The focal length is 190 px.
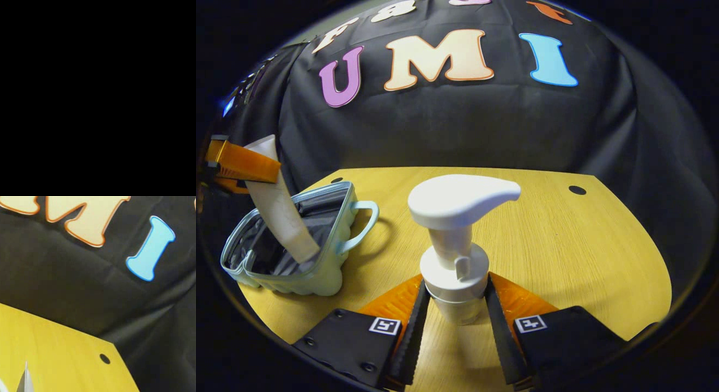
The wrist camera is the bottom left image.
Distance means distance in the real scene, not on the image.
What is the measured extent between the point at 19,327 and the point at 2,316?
0.066m

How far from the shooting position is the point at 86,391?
435 millimetres

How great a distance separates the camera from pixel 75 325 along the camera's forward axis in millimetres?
727

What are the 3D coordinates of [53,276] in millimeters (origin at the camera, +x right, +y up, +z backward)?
(-136, 62, -581)

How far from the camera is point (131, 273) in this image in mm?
691

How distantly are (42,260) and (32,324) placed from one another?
23.6 centimetres

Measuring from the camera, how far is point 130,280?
707mm

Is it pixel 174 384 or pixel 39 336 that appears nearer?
pixel 39 336

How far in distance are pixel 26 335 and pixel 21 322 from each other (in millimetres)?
64

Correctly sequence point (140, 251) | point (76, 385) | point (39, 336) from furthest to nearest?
1. point (140, 251)
2. point (39, 336)
3. point (76, 385)

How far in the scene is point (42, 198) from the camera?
443mm

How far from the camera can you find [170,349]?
79.8 cm

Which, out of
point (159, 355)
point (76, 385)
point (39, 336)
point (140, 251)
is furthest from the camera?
point (159, 355)

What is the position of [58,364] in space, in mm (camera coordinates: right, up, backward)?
(-101, -216, -464)

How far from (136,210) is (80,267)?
12.18 inches

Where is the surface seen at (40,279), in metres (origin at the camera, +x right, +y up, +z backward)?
(-0.176, 0.055, -0.570)

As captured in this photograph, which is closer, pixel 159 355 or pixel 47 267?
pixel 47 267

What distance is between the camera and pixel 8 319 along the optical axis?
20.16 inches

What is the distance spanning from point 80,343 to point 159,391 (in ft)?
1.593

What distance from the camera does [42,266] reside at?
54.7cm

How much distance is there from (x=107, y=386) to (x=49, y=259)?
0.471 meters

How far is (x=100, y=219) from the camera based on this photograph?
21.41 inches

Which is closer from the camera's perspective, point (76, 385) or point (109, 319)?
point (76, 385)
